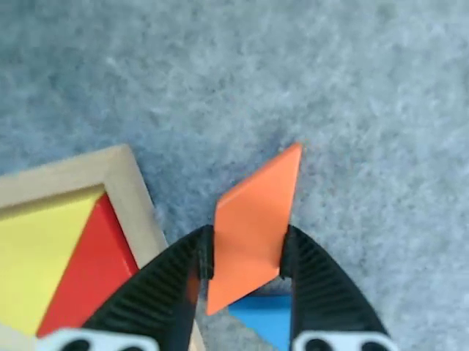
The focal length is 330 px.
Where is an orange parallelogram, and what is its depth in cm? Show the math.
Location: (256, 220)
Opposite edges: (215, 221), (285, 234)
Size in pixels = √((285 - 215)² + (234 - 221)²) = 71 px
True size ≈ 2.4 cm
Depth = focal length × true size / size in pixels = 330 × 2.4 / 71 = 11.2 cm
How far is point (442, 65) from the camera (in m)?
0.100
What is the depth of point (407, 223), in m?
0.118
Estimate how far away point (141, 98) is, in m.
0.108
